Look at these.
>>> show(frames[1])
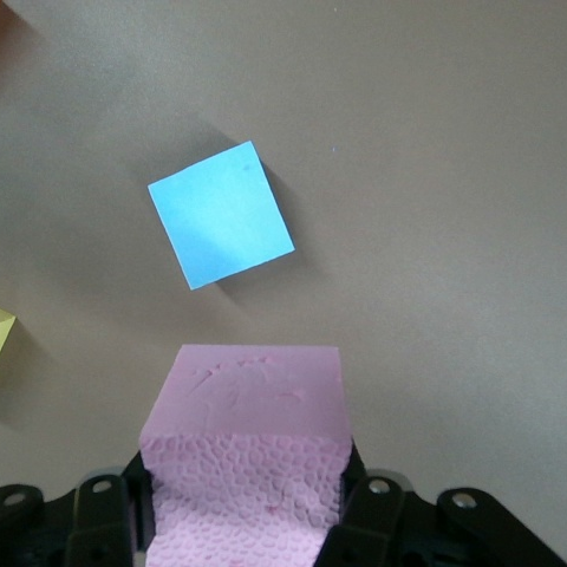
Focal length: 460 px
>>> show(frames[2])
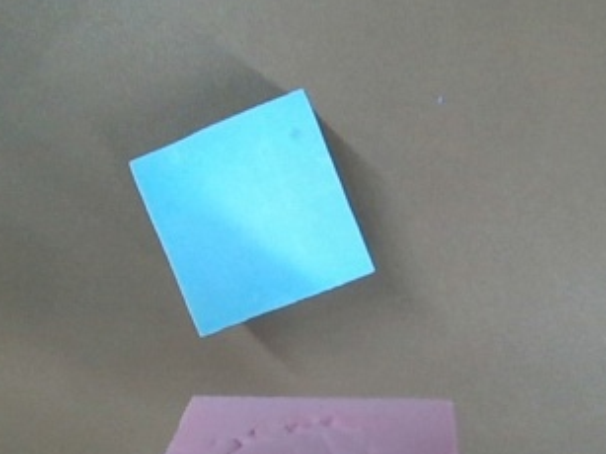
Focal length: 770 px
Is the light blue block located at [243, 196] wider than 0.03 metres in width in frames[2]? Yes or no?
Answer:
Yes.
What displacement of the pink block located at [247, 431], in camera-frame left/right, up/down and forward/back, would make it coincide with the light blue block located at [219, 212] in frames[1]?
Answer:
Left 0.023 metres, up 0.079 metres, forward 0.116 metres.
